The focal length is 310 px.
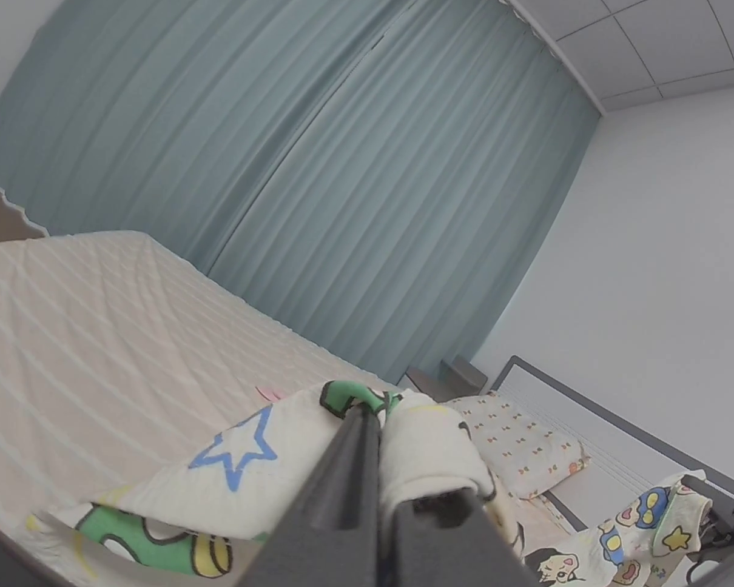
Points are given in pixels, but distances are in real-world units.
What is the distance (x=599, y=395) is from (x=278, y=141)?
1.929 m

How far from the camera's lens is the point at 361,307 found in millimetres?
1755

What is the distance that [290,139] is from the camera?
1418 millimetres

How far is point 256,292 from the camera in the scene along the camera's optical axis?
62.07 inches

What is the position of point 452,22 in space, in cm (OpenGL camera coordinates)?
(51.5, 163.4, -143.7)

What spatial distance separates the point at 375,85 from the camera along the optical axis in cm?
144.3

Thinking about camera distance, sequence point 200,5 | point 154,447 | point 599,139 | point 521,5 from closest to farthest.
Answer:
point 154,447 → point 200,5 → point 521,5 → point 599,139

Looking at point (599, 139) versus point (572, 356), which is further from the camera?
point (599, 139)

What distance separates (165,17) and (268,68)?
65.0 cm

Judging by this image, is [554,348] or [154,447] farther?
[554,348]

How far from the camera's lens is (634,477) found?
2.831 ft

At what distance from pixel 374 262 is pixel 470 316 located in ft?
2.481

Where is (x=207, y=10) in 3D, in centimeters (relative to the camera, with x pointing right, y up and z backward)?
(-85.2, 140.3, -110.4)

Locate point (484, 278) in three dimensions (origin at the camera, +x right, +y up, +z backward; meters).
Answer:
(0.753, 0.083, -1.937)

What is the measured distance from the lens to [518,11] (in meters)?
1.487

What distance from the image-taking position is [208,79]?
1.231 m

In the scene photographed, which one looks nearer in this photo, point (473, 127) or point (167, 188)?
point (167, 188)

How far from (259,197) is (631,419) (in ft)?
6.332

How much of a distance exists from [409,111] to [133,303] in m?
1.563

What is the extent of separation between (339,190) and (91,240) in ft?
3.670

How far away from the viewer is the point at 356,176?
5.111 ft

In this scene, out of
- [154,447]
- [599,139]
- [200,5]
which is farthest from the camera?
[599,139]

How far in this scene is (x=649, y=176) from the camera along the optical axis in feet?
4.468
